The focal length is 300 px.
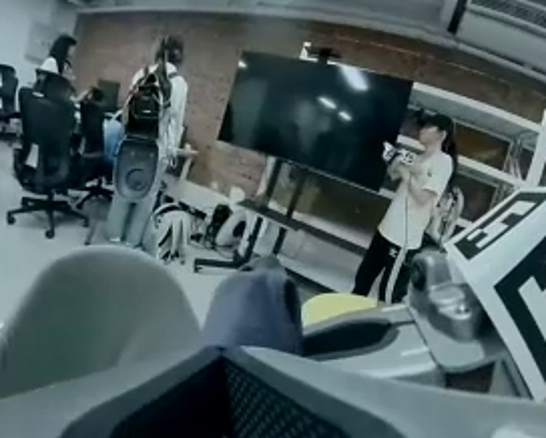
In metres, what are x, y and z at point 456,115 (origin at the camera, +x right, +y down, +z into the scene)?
(1.578, -0.841, 2.371)

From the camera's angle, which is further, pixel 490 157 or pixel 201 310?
pixel 490 157

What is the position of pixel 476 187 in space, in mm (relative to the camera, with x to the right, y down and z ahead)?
(1799, -247, 2499)

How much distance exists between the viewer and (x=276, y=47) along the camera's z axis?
2962 millimetres

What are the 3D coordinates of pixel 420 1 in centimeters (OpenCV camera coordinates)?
(145.6, -198.0, 237.8)

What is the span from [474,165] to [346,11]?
1.85m

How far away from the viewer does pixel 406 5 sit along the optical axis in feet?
8.29

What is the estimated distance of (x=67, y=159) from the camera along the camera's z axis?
1688 mm

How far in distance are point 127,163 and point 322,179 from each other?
5.844 ft

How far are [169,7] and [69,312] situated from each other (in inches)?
163.36

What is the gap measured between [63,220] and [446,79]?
353.8 cm

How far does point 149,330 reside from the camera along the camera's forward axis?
1.740 ft

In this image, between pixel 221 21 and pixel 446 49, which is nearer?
pixel 446 49

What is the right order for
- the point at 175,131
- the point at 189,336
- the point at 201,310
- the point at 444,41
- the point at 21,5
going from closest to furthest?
the point at 189,336, the point at 201,310, the point at 175,131, the point at 444,41, the point at 21,5

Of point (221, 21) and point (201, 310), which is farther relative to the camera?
point (221, 21)

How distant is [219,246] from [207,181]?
96.1 cm

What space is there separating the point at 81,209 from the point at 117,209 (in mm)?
662

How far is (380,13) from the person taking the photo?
2.49 meters

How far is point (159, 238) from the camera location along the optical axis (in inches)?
81.82

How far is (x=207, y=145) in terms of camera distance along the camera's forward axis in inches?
132.28

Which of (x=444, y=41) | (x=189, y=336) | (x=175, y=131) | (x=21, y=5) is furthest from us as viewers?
(x=21, y=5)

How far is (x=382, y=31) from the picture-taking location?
102.85 inches

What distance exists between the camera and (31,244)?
62.33 inches
